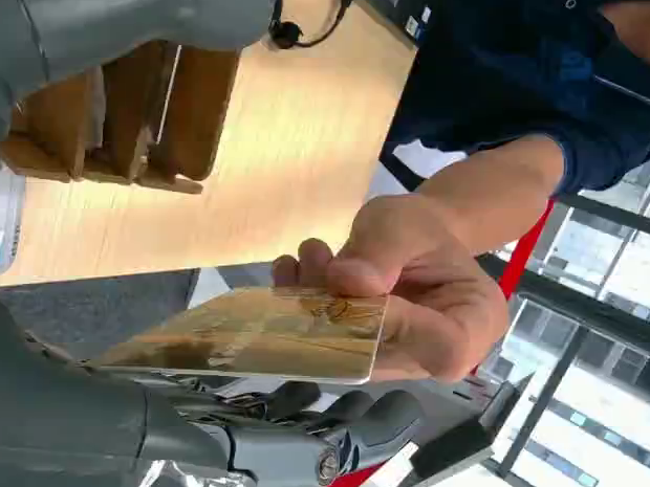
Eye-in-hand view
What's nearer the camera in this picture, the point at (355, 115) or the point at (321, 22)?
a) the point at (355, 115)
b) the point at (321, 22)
b) the point at (321, 22)
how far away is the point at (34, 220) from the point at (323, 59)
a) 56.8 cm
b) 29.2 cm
b) 29.2 cm
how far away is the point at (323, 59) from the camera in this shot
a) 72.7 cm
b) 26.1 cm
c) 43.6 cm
c) 43.6 cm
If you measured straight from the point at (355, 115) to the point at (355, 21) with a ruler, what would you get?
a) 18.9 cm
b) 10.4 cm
b) 10.4 cm
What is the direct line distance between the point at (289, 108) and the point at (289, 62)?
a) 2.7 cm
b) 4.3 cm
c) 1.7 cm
b) 4.3 cm
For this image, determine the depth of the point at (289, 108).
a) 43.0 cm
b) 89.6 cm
a) 43.0 cm
